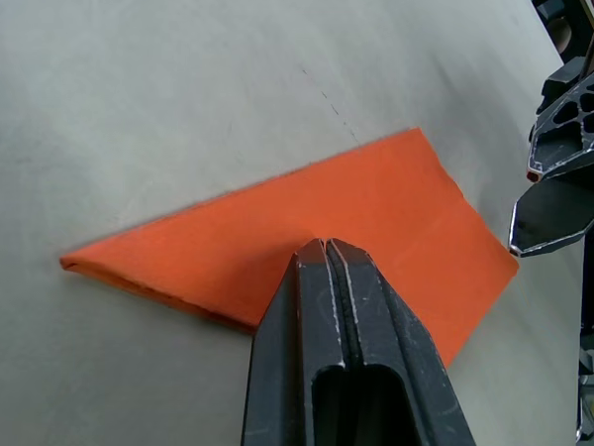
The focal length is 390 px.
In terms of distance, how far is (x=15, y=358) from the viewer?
63 millimetres

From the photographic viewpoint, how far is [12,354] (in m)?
0.063

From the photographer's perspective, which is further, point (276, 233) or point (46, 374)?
point (276, 233)

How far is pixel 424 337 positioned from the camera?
6.6 centimetres

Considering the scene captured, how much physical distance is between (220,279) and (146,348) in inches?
0.77

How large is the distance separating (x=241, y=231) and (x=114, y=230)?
27 mm

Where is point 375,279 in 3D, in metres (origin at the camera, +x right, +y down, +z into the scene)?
(0.015, 0.011, 0.074)

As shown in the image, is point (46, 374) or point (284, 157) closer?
point (46, 374)

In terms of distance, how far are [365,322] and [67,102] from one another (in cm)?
7.6

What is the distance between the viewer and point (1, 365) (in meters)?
0.062

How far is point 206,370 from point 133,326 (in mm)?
18

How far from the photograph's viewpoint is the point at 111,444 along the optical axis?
0.067m

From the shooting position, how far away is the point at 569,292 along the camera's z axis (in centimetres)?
22.8

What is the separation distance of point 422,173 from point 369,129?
0.027 meters

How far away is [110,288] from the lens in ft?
0.245

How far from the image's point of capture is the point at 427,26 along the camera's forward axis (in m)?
0.231

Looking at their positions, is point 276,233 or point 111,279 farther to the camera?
point 276,233

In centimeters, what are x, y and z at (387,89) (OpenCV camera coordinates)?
(4.0, -5.9, 17.2)

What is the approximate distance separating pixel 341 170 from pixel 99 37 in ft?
0.243

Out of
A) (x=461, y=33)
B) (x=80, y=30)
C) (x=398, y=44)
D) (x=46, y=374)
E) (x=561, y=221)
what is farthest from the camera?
(x=461, y=33)

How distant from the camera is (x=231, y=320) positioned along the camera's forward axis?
8.3 cm

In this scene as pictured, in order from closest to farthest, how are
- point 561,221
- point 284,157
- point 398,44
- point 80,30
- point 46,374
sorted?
point 46,374
point 80,30
point 284,157
point 561,221
point 398,44

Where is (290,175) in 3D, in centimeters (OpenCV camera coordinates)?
(-0.2, -1.4, 11.4)
